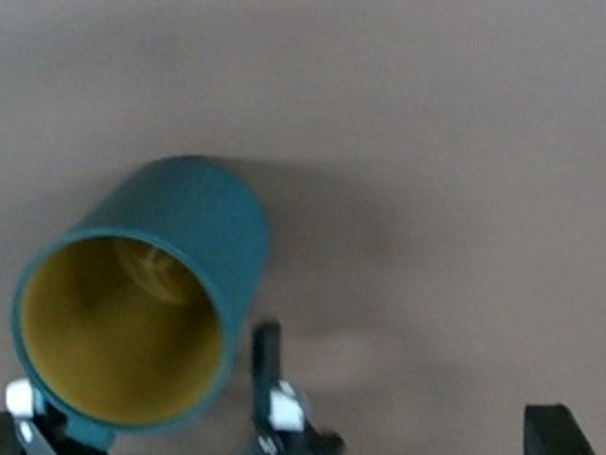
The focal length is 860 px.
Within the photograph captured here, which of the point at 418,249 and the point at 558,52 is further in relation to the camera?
the point at 418,249

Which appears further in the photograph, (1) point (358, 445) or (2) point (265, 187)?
(1) point (358, 445)

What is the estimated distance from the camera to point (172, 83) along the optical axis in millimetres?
381

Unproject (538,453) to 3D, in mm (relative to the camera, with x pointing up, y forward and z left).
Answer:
(-35, 140, -37)

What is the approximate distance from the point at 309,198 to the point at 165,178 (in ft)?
0.22

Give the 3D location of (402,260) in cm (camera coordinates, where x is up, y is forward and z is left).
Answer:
(-1.4, 39.8, -4.6)

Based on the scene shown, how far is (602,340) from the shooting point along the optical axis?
0.40 meters

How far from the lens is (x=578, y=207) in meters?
0.38

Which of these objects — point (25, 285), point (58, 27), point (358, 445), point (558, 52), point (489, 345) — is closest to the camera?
point (25, 285)

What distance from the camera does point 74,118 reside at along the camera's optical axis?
0.39 meters

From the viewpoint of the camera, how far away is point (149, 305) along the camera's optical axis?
394 mm

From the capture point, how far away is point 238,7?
0.36 metres

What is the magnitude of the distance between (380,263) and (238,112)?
9.5cm

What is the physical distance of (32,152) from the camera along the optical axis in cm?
40.2

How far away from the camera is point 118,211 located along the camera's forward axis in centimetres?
32.9

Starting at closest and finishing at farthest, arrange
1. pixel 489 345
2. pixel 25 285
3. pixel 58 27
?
pixel 25 285 < pixel 58 27 < pixel 489 345

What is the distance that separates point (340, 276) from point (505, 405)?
3.94 inches

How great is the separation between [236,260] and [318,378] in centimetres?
10.8

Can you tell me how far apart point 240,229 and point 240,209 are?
0.01 m

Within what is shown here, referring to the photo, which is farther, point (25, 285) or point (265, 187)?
point (265, 187)

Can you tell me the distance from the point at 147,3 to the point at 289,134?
8.5 cm

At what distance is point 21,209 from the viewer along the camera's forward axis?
1.357 feet

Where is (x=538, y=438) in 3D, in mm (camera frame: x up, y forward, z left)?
(-33, 141, -38)
